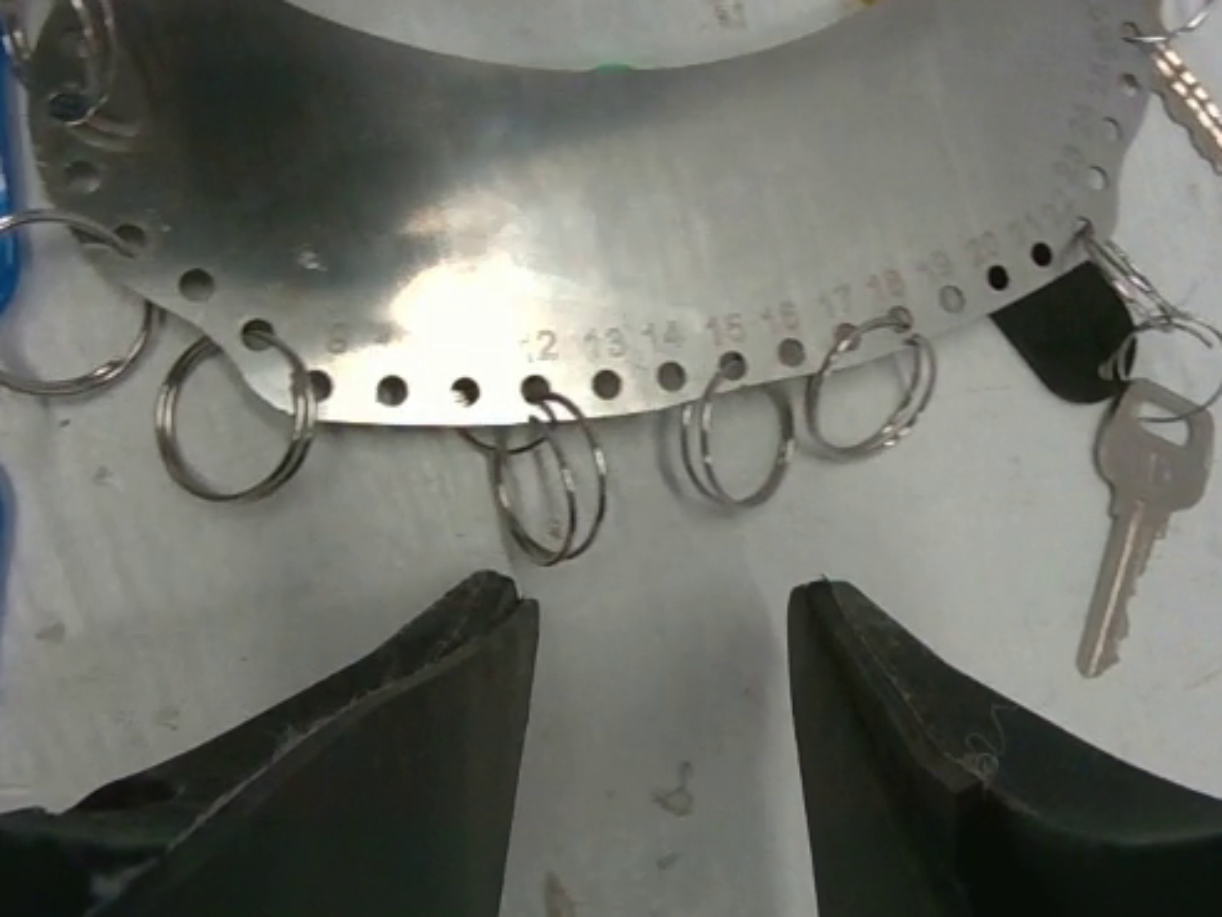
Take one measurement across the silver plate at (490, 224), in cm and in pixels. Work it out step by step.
Actual size ~ 17.0 cm
Edge pixels: (38, 150), (1123, 150)
Apparent size = 1123 - 38 = 1085 px
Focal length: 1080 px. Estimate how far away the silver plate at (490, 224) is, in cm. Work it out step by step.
Depth = focal length * actual size / apparent size = 1080 * 17.0 / 1085 = 16.9 cm
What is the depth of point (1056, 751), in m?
0.086
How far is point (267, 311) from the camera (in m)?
0.144
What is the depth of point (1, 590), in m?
0.135
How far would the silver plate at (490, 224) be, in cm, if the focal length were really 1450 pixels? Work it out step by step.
Depth = focal length * actual size / apparent size = 1450 * 17.0 / 1085 = 22.7 cm
